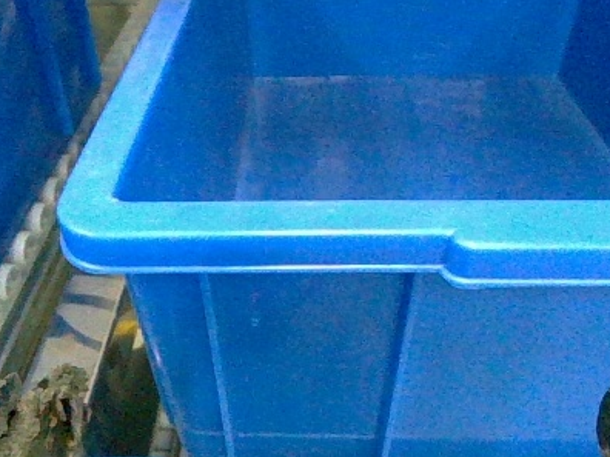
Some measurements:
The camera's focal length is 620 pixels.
The sideways correction needed to align the end effector with the empty blue box located at (301,237) is 0.4 cm to the left.
